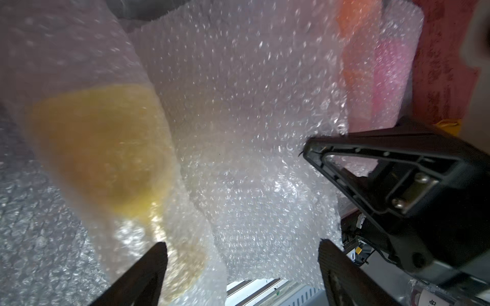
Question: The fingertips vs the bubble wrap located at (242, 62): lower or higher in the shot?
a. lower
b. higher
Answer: a. lower

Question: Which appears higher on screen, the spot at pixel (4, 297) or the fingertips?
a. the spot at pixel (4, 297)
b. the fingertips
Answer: b. the fingertips

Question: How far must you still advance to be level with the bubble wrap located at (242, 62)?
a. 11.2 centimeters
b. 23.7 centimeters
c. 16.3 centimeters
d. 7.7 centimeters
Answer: d. 7.7 centimeters

